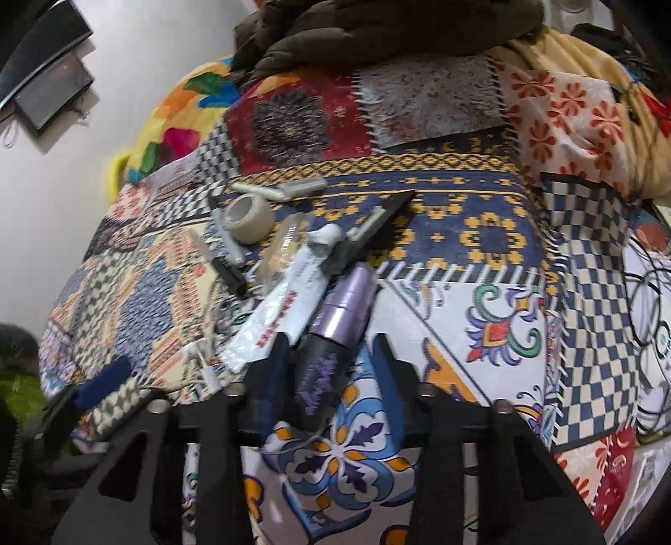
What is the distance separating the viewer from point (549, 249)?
14.9 centimetres

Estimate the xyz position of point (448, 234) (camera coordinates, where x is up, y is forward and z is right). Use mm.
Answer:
(26, 143, 73)

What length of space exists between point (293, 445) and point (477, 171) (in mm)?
216

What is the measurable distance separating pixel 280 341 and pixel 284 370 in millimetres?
13

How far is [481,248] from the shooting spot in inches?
5.15

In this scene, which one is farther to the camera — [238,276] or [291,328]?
[238,276]

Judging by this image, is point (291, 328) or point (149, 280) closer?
point (291, 328)

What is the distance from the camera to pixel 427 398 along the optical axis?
0.236 ft

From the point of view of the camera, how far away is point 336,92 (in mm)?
244

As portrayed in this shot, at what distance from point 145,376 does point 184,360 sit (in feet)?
0.199

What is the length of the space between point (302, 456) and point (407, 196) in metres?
0.171

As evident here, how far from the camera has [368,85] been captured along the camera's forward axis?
0.730ft

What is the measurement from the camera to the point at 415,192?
0.543 feet

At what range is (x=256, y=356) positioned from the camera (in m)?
0.120

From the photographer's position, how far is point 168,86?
1.016 meters

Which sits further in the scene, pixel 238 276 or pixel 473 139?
pixel 473 139

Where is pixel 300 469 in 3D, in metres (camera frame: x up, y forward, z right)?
(-0.101, 0.108, -0.014)

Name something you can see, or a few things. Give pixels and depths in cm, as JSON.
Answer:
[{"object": "purple-and-black tube", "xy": [335, 330], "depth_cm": 12.2}, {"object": "tape roll", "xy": [248, 218], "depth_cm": 17.9}, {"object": "patchwork bedspread", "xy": [494, 334], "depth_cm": 10.7}]
